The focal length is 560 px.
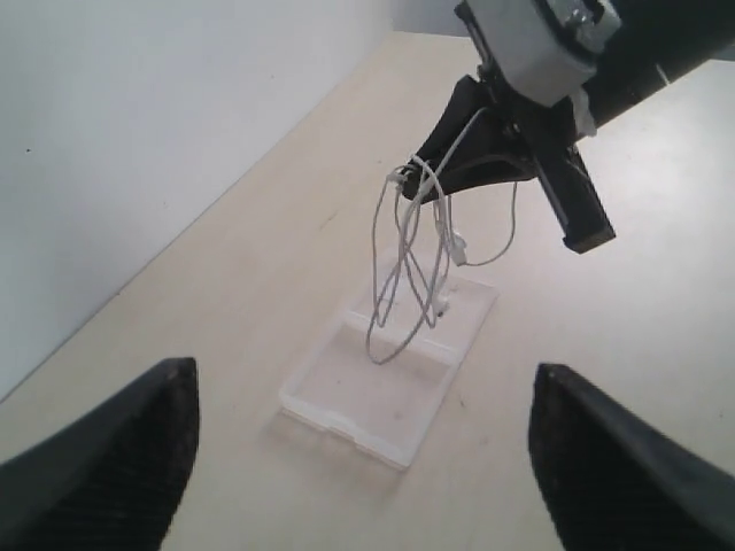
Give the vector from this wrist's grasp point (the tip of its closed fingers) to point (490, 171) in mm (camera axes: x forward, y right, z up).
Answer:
(190, 67, 75)

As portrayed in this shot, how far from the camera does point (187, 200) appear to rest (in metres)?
0.615

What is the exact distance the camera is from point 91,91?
48.0 cm

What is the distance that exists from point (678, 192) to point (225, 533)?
0.515 meters

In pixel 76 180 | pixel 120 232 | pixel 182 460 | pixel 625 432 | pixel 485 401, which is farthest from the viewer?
pixel 120 232

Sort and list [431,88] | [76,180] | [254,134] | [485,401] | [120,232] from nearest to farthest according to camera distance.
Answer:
[485,401] < [76,180] < [120,232] < [254,134] < [431,88]

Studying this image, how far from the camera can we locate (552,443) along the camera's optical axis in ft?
0.354

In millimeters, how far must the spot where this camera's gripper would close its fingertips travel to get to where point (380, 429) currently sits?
314

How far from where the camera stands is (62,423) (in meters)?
0.453

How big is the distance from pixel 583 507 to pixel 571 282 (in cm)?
43.1

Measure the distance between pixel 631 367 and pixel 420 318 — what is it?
0.546ft

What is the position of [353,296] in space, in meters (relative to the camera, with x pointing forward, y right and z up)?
(0.519, -0.011, -0.043)

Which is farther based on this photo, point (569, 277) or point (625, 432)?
point (569, 277)

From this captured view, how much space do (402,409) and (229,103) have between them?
39.5 centimetres

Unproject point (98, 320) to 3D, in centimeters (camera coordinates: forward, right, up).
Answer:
(53.3, -25.0, -6.6)

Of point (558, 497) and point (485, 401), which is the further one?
point (485, 401)

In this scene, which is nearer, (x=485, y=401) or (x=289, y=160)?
(x=485, y=401)

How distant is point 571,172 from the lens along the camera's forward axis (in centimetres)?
26.1

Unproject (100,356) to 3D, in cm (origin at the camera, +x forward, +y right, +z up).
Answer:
(50.0, -23.2, -9.4)

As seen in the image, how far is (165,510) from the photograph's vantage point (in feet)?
0.339

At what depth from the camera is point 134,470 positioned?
0.090m

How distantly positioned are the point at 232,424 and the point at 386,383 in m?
0.122

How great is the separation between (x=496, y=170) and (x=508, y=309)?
0.209 m

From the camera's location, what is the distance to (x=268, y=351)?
1.583 feet

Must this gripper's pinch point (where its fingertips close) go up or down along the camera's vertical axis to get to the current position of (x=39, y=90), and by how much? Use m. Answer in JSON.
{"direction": "up", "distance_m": 0.155}

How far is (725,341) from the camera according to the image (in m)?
0.441

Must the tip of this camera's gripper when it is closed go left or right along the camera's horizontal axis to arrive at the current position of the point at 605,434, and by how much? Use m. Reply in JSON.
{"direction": "right", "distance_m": 0.036}
